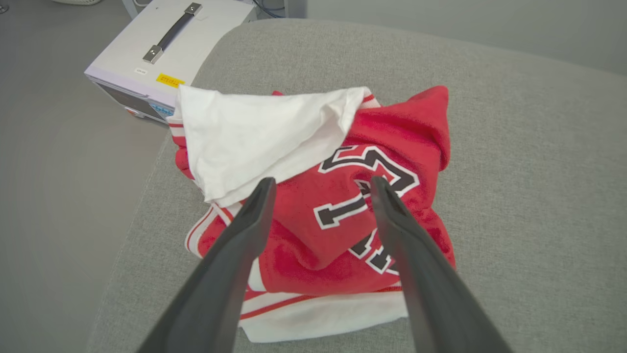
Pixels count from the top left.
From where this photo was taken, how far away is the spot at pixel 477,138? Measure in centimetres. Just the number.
22.5
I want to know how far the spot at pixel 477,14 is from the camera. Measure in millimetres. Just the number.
452
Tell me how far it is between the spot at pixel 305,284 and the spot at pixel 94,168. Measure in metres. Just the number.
0.748
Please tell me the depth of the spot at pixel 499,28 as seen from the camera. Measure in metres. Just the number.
0.464
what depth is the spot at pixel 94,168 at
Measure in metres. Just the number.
0.614
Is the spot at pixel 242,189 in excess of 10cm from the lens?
yes
